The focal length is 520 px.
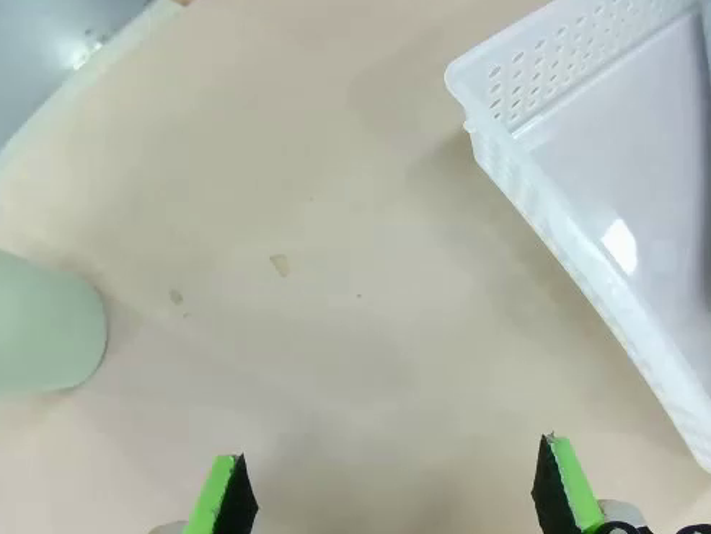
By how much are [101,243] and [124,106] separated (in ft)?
0.299

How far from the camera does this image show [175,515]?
0.808ft

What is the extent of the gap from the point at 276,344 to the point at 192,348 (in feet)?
0.153

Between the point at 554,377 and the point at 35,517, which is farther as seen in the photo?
the point at 35,517

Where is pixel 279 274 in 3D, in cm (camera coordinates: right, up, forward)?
(-3.8, -0.4, 26.1)

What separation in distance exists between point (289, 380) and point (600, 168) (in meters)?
0.190

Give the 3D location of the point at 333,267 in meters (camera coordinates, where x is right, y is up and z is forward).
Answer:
(-0.011, 0.000, 0.257)

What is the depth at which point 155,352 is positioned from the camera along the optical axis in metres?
0.266

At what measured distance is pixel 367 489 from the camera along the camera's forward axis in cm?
23.3

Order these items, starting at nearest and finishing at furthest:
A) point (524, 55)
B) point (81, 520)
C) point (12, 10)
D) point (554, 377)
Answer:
1. point (524, 55)
2. point (554, 377)
3. point (81, 520)
4. point (12, 10)

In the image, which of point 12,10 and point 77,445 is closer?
point 77,445

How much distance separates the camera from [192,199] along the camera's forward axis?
279 mm

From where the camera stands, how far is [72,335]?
0.237m

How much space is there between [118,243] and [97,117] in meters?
0.093

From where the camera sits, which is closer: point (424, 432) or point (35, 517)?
point (424, 432)

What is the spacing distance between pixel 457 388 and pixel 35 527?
10.89 inches

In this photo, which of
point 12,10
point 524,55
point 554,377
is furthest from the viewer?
point 12,10

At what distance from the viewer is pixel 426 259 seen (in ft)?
0.821

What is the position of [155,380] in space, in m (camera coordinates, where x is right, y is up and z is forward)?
(-0.108, -0.060, 0.263)

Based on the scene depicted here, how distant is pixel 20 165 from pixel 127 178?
0.341 ft

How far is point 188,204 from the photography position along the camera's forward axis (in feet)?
0.916

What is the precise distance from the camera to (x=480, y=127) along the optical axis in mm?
187

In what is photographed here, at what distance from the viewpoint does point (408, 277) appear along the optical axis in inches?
9.84
